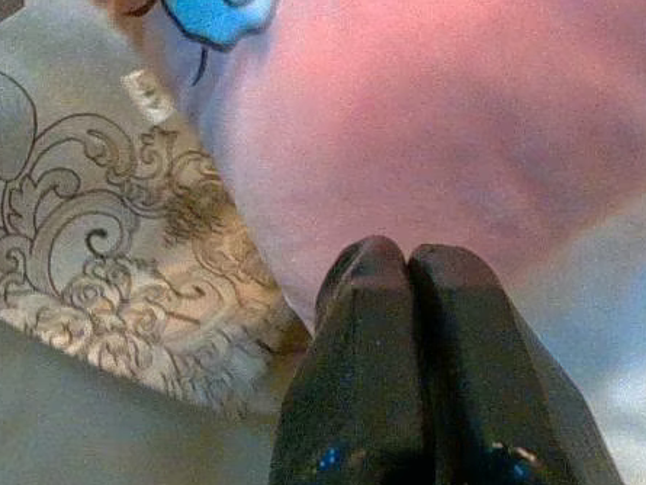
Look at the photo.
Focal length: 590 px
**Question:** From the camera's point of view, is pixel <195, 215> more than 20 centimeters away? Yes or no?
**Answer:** Yes

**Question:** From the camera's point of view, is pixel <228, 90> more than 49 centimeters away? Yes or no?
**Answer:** No

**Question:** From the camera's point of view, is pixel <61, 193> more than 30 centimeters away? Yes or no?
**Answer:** Yes

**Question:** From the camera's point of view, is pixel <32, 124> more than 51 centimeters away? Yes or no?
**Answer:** No

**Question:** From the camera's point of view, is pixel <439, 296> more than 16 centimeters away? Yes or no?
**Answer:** No

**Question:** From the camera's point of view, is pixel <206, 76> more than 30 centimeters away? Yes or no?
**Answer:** No

